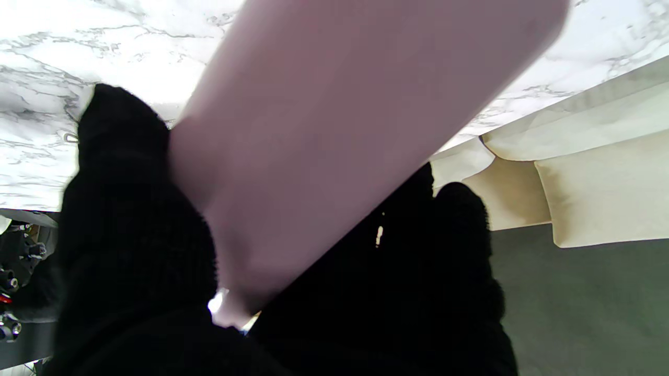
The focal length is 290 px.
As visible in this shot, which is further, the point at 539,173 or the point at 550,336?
the point at 539,173

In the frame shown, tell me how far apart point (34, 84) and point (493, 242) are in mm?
661

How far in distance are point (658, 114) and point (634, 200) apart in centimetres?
11.7

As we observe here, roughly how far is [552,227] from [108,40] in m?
0.61

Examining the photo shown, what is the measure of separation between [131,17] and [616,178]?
60.2cm

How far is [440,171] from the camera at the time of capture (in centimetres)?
59.6

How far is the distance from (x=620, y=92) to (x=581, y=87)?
0.493ft

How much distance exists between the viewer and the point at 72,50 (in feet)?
0.77

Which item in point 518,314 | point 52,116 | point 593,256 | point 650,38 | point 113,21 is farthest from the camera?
point 518,314

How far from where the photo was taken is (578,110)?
1.404ft

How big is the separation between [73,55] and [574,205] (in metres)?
0.64

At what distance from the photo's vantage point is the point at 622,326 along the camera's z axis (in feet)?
1.26

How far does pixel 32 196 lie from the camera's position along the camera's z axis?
61.5cm

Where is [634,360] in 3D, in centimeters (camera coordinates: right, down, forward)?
(40.8, 21.3, 36.9)

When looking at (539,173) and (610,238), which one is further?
(539,173)

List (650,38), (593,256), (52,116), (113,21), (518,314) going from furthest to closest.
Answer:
(518,314)
(593,256)
(52,116)
(650,38)
(113,21)

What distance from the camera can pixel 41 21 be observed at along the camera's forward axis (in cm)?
20.7

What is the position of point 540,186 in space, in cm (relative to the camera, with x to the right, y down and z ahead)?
(35.6, -2.2, 47.6)

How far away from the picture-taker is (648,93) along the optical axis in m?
0.37

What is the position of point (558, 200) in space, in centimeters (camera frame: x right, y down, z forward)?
(36.9, 0.1, 45.3)

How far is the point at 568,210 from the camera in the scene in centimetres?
44.2

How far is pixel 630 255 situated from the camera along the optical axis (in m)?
0.39

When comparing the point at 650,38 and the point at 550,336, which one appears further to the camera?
the point at 550,336
